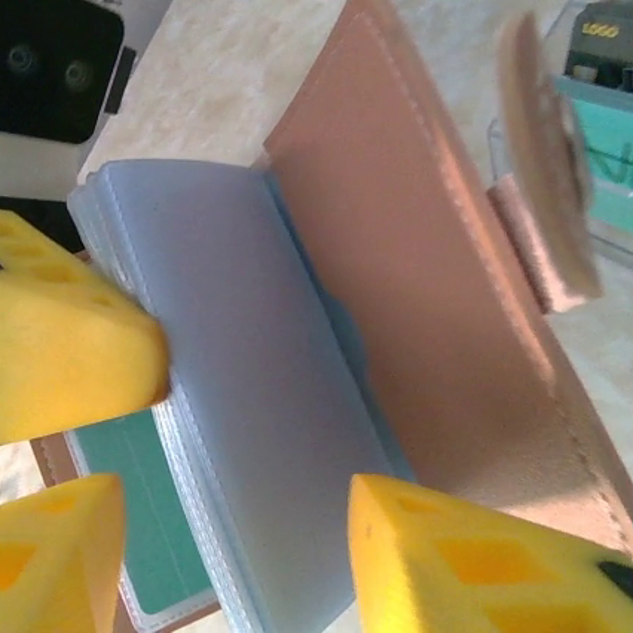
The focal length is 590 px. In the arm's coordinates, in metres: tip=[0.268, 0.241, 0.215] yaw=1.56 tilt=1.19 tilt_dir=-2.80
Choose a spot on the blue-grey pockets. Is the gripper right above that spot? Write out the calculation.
Blue-grey pockets: pixel (257, 409)
Going straight down, the gripper lands at: (313, 525)
Offset right in the image ≈ -0.004 m
Offset up in the image ≈ 0.020 m
Image right, in the arm's axes = (cos(yaw), sin(yaw)) = (cos(1.56), sin(1.56)) = (0.011, 1.000)
Image up, in the arm's axes = (-sin(yaw), cos(yaw)) = (-1.000, 0.011)
Move = offset right × image right + offset up × image up = -0.004 × (0.011, 1.000) + 0.020 × (-1.000, 0.011) = (-0.020, -0.004) m
Goal = tip + move = (0.268, 0.241) + (-0.020, -0.004) = (0.248, 0.237) m
Distance to move = √((-0.020)² + (-0.004)²) = 0.02040 m
Lined up (within 0.02 m)? 0.02040 ≥ 0.02, so no
